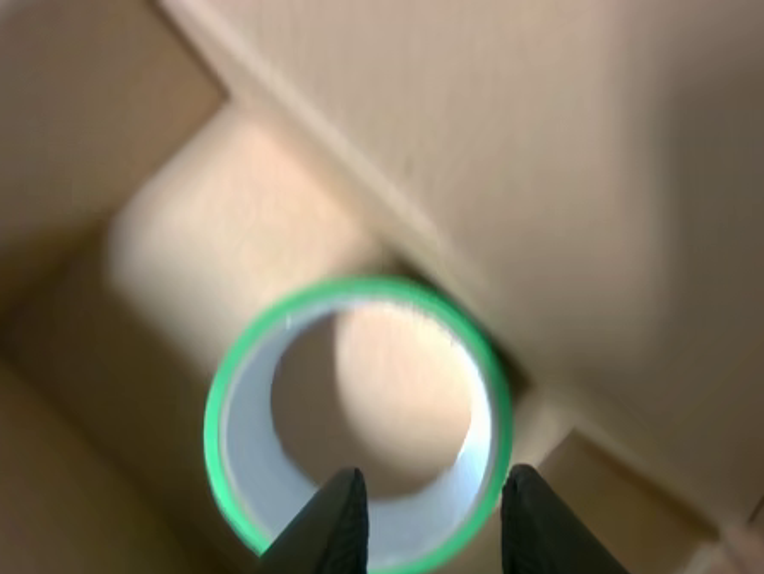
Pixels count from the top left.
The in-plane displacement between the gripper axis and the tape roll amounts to 0.2 centimeters left and 6.7 centimeters down.
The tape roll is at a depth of 18.0 centimeters.
